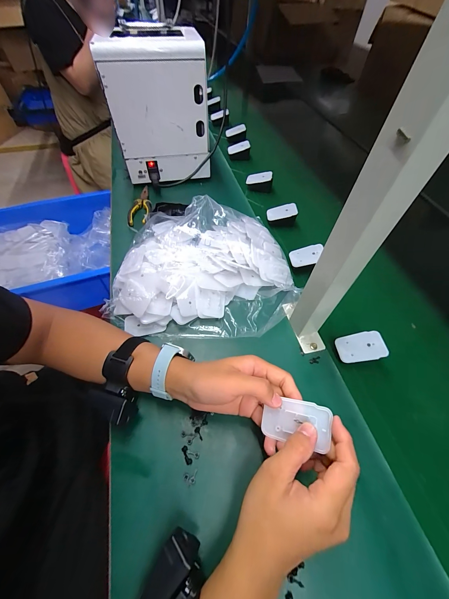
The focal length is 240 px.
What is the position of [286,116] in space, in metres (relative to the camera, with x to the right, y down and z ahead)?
(0.455, -1.350, 1.800)

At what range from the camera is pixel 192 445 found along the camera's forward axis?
0.324 meters

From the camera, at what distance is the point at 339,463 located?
0.696 feet

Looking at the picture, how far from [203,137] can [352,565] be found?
78.9 cm

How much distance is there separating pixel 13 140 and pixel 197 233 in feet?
7.972

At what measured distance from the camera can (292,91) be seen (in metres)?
1.280

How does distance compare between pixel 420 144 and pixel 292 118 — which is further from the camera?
pixel 292 118

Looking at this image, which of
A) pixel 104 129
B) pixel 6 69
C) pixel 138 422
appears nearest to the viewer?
pixel 138 422

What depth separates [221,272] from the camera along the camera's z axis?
45.0 centimetres

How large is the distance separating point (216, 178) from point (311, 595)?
2.604 ft

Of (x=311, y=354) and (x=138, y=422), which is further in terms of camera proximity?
(x=311, y=354)

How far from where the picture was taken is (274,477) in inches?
8.68

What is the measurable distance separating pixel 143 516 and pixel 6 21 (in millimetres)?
2446

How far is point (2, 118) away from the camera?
5.790 feet

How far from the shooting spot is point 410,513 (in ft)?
0.949

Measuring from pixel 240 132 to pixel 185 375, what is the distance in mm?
858

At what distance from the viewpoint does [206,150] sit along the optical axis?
621 millimetres

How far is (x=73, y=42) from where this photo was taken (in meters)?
0.997

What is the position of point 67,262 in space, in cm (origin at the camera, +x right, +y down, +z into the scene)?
(-47.2, -11.1, 73.4)

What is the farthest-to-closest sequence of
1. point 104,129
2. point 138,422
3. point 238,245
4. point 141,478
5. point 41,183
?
point 41,183 > point 104,129 > point 238,245 > point 138,422 > point 141,478

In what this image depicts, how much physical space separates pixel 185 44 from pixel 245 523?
73.2cm

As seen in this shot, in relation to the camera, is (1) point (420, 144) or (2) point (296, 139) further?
(2) point (296, 139)

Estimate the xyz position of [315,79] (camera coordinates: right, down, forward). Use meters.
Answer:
(0.455, -1.097, 1.219)
